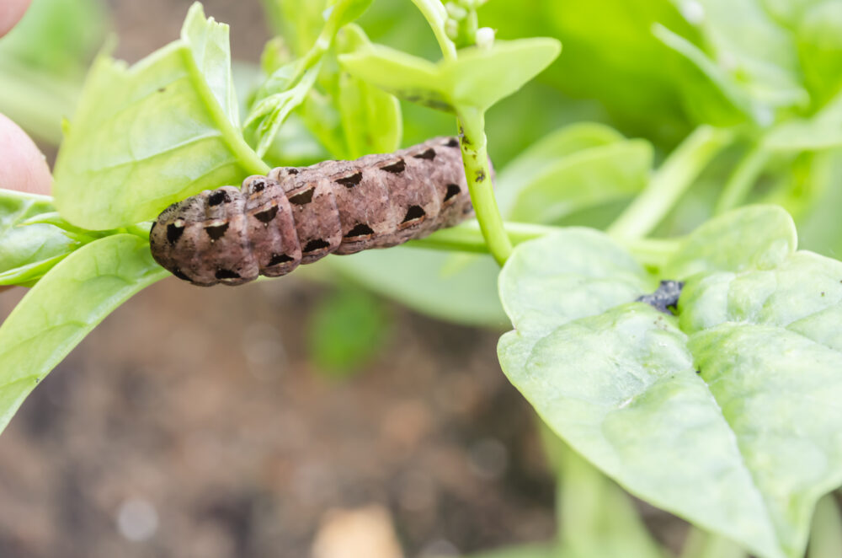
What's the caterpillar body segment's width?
11 mm.
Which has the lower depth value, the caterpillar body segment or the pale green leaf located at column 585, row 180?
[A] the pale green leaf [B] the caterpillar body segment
B
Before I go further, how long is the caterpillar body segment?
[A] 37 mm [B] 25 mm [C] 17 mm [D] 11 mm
A
